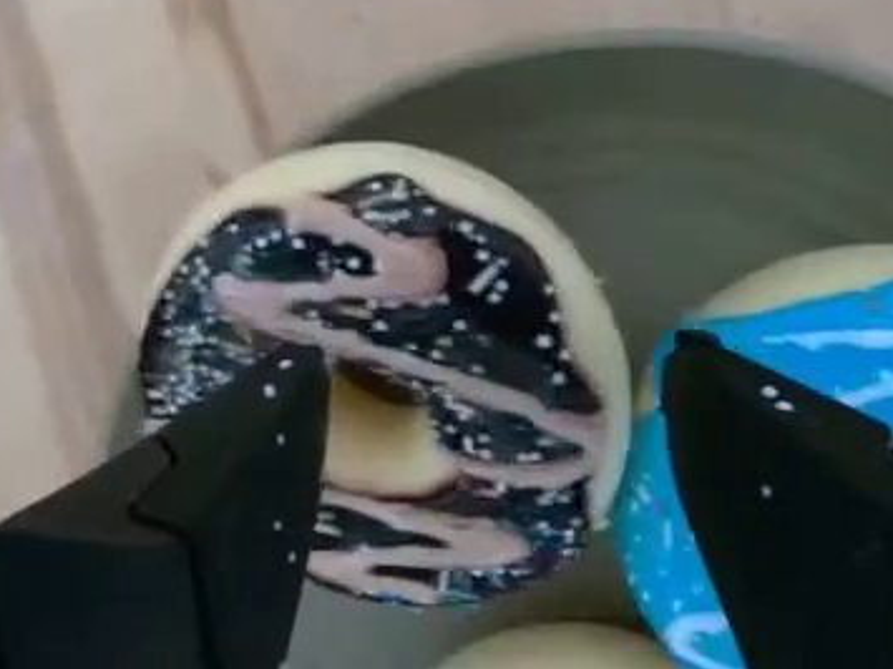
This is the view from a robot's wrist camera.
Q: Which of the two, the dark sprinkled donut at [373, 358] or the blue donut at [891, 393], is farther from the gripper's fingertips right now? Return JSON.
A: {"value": "blue donut"}
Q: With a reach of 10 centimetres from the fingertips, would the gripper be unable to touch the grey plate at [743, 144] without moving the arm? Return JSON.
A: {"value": false}
